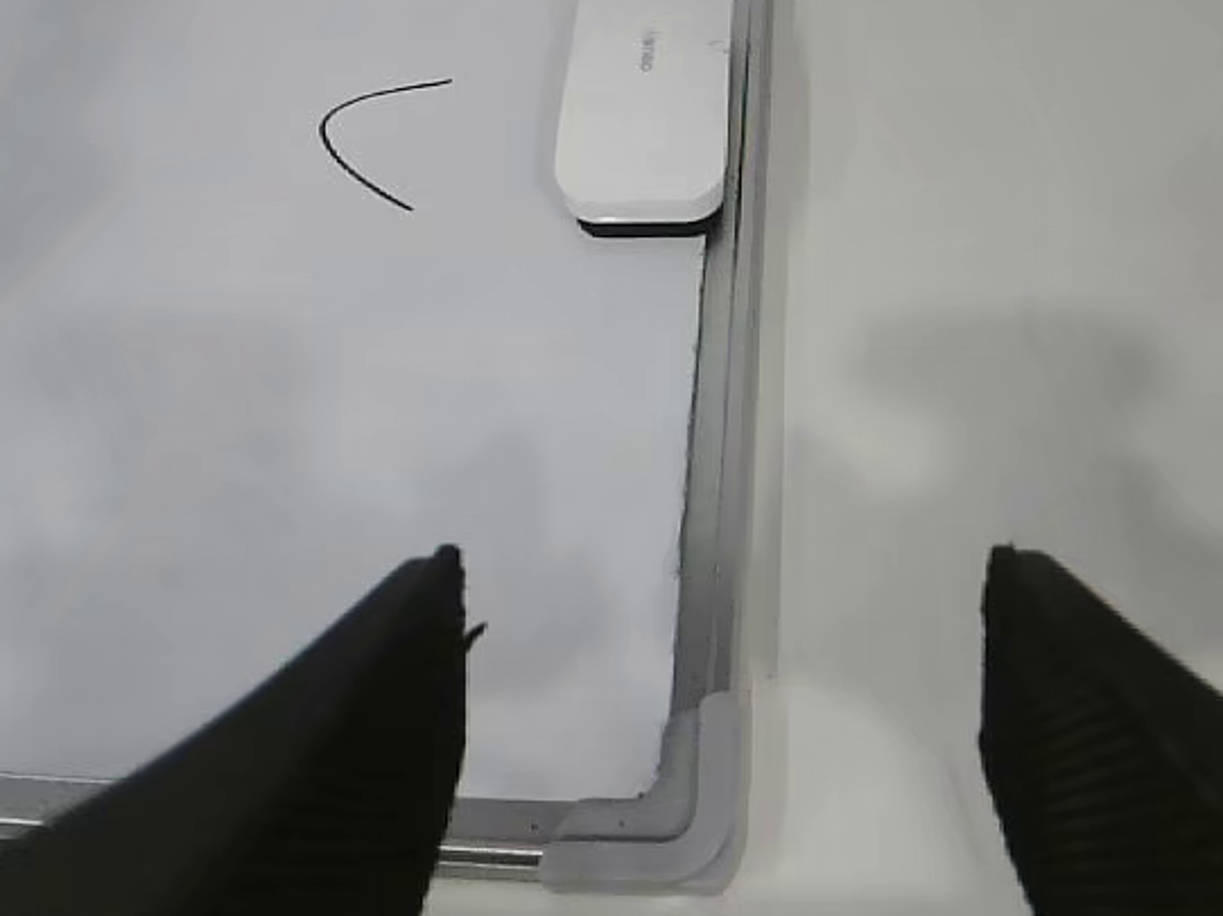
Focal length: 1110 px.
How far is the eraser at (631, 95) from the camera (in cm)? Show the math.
True span ≈ 6.1 cm
Opposite edges: (563, 93), (728, 99)
Span in pixels = √((728 - 563)² + (99 - 93)²) = 165 px
Depth = focal length · true span / span in pixels = 1110 · 6.1 / 165 = 41.0 cm
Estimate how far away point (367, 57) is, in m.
0.470
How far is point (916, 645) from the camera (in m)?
0.330
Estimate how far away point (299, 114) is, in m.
0.451
